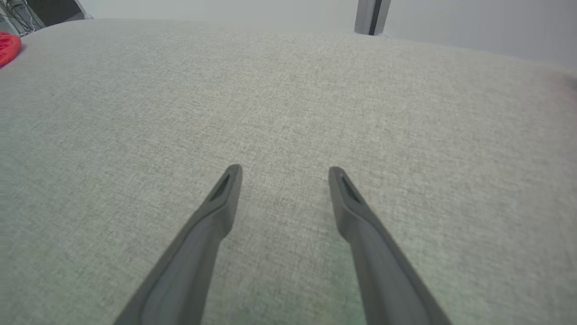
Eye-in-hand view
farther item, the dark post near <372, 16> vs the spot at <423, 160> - The dark post near <372, 16>
